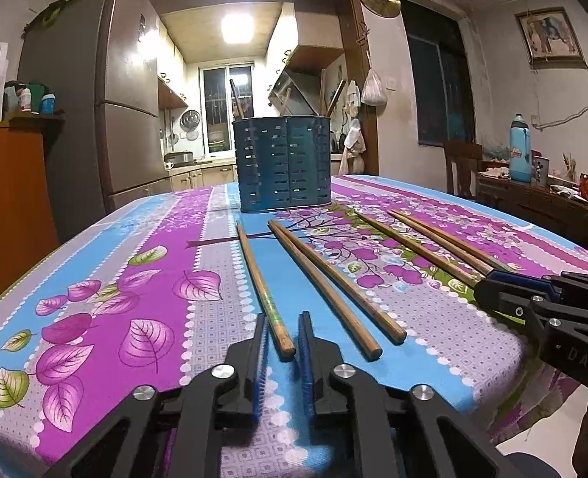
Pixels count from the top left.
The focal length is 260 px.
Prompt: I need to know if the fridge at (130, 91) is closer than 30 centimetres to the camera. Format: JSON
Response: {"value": false}

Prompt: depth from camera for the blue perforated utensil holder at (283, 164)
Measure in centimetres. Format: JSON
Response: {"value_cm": 36.7}

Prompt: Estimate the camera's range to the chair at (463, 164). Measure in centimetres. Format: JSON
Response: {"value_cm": 170.8}

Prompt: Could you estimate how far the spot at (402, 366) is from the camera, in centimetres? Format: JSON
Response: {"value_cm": 10.0}

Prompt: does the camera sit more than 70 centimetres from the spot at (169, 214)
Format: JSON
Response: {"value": false}

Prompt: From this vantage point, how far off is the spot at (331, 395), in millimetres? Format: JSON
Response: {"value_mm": 68}

